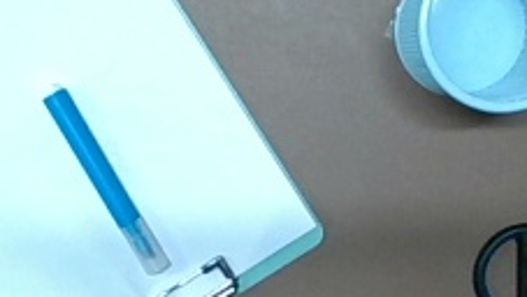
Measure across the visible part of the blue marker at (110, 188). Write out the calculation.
True size ≈ 12.9 cm
Endpoints: (53, 93), (161, 272)
Apparent size = √((161 − 53)² + (272 − 93)²) = 209 px
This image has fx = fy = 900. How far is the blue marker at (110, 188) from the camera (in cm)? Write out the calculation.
Distance = focal length × true size ÷ apparent size = 900 × 12.9 ÷ 209 = 55.6 cm
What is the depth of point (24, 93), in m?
0.558
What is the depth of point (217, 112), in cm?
55.8
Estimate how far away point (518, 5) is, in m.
0.541
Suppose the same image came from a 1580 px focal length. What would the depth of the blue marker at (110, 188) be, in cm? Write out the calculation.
Distance = focal length × true size ÷ apparent size = 1580 × 12.9 ÷ 209 = 97.5 cm
